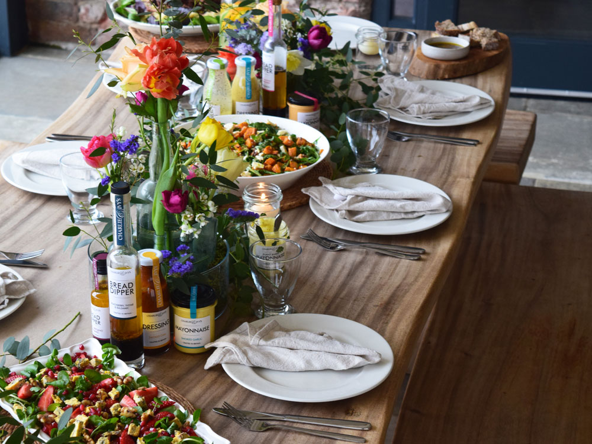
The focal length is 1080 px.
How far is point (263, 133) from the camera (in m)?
2.235
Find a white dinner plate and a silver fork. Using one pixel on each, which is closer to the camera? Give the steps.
White dinner plate: at (319, 378), depth ≈ 157.8 cm
Silver fork: at (341, 246), depth ≈ 195.8 cm
Comparison: 157.8 < 195.8
Answer: white dinner plate
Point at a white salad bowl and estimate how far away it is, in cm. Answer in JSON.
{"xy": [291, 129], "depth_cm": 232.0}
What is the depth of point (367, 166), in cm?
227.3
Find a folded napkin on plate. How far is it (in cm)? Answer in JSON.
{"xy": [287, 349], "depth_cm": 160.6}
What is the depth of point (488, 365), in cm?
215.4
